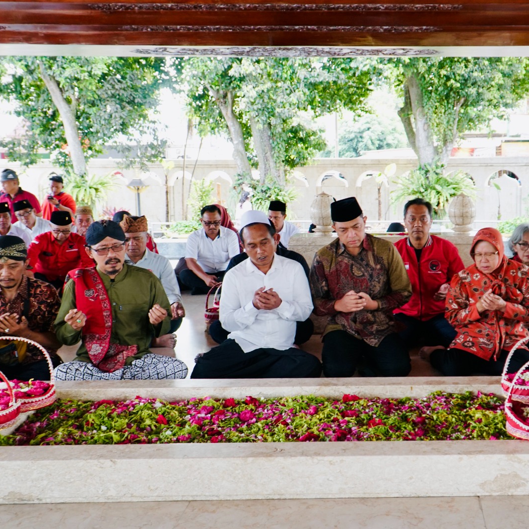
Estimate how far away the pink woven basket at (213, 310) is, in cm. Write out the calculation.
Endpoints: (214, 285), (211, 323)
True size ≈ 34.1 cm
Size in pixels = √((214 − 211)² + (323 − 285)²) = 38 px
Focal length ≈ 620 px
Distance from the camera = focal length × true size / size in pixels = 620 × 34.1 / 38 = 556.4 cm
